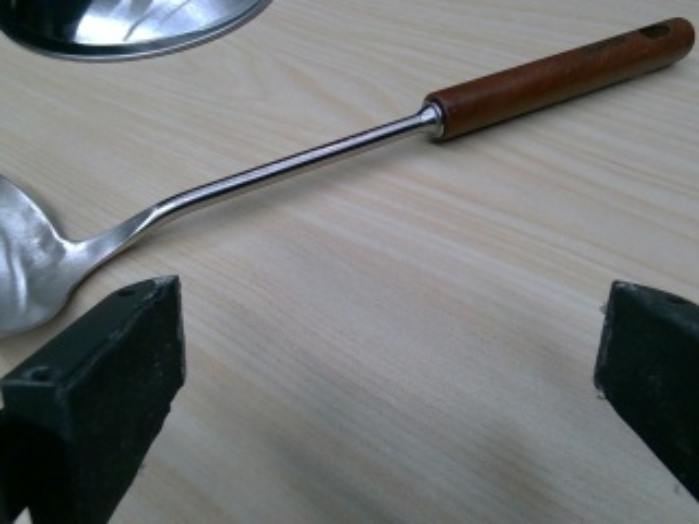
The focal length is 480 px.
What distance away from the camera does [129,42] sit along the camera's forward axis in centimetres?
21.8

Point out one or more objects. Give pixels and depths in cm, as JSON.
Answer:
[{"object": "ladle", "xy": [298, 164], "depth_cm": 15.9}]

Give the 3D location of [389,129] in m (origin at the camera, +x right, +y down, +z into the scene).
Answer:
(0.014, -0.046, 0.166)

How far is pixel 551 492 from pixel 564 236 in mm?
78

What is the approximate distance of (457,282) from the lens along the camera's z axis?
0.471 ft

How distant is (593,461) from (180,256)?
12.8 cm

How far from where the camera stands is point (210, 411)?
0.399 feet

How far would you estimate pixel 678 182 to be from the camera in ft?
0.546

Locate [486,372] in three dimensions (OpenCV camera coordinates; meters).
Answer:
(0.036, 0.030, 0.127)

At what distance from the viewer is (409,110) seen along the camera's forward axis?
190 millimetres

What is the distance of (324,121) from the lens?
187 millimetres

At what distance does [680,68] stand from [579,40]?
4.3 cm

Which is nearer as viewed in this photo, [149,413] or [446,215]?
[149,413]

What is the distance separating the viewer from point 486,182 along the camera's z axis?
0.547 feet

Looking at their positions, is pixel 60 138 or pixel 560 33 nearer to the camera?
pixel 60 138

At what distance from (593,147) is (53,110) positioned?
0.214 meters

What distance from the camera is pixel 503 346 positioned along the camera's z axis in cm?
13.2

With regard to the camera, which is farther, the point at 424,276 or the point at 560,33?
the point at 560,33
